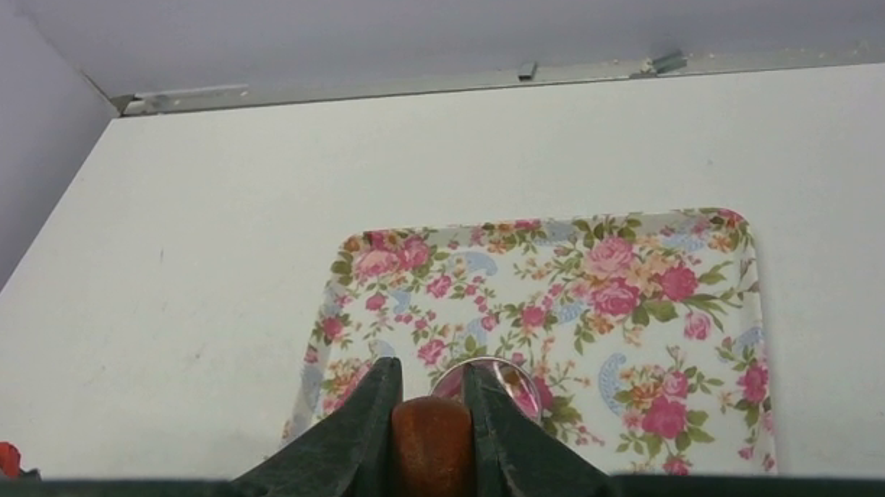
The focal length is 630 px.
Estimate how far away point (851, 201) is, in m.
0.397
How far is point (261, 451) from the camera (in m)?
0.437
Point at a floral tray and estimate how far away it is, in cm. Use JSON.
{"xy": [612, 301], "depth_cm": 40.8}
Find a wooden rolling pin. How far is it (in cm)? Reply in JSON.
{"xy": [433, 428], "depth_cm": 10.6}
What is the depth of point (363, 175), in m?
0.553
